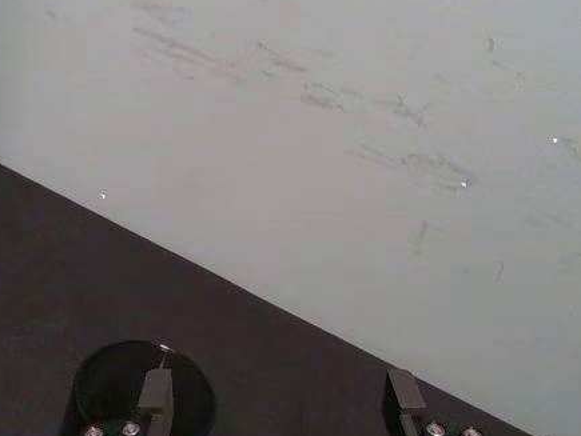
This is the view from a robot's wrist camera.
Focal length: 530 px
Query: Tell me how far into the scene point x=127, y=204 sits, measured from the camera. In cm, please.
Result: Looks like 45.8cm.
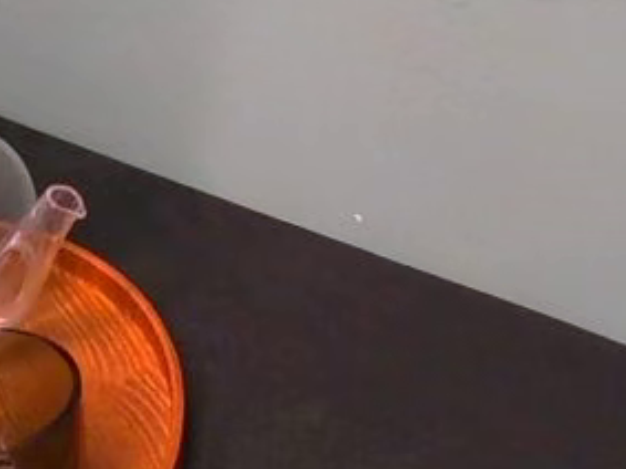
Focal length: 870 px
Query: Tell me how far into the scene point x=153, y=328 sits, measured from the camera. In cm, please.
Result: Looks like 38.1cm.
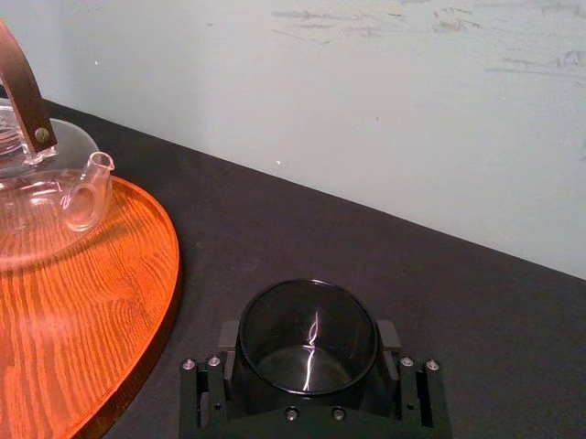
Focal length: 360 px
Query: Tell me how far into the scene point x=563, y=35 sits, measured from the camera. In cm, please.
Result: Looks like 23.7cm.
